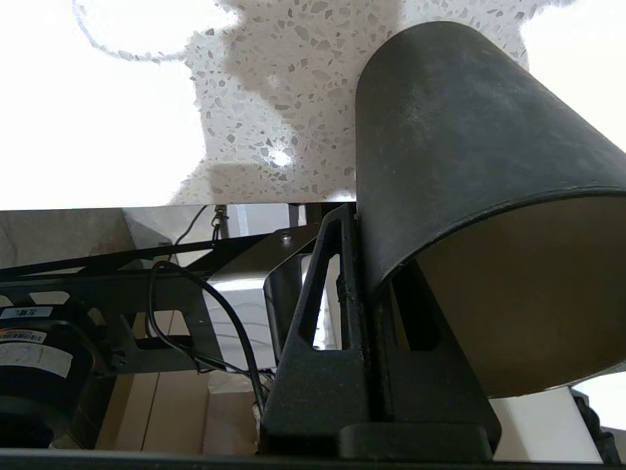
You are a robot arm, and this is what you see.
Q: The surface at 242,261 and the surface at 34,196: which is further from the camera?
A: surface at 242,261
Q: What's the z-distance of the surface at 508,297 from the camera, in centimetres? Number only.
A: 14.4
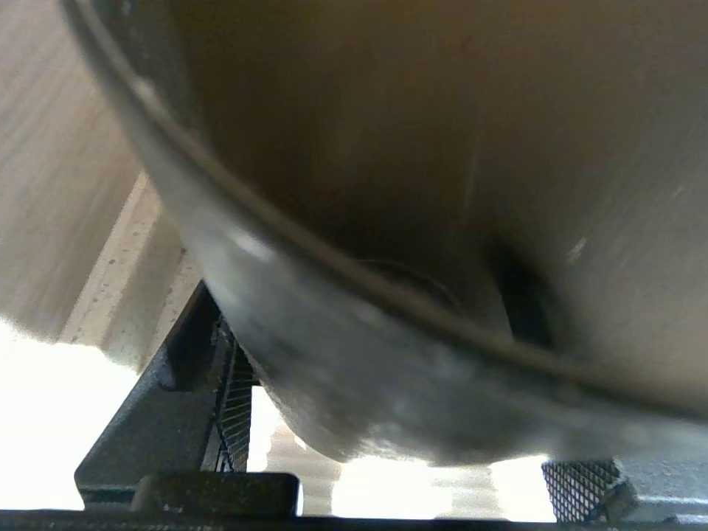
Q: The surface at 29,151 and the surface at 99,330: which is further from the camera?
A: surface at 99,330
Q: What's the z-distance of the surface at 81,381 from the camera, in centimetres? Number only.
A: 17.3
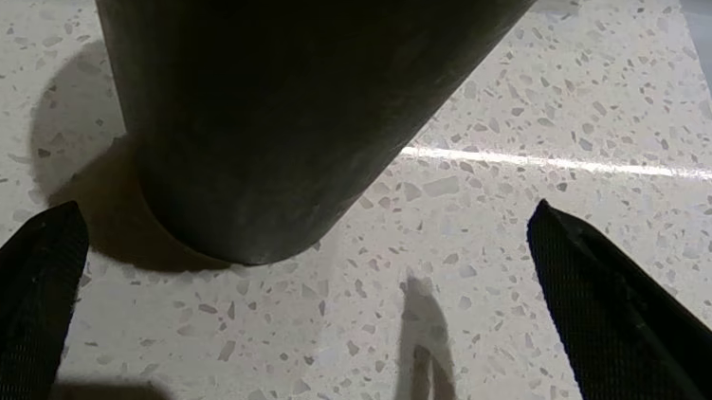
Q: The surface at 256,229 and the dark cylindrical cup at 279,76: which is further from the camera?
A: surface at 256,229
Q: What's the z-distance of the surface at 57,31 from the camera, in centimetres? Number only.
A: 17.5
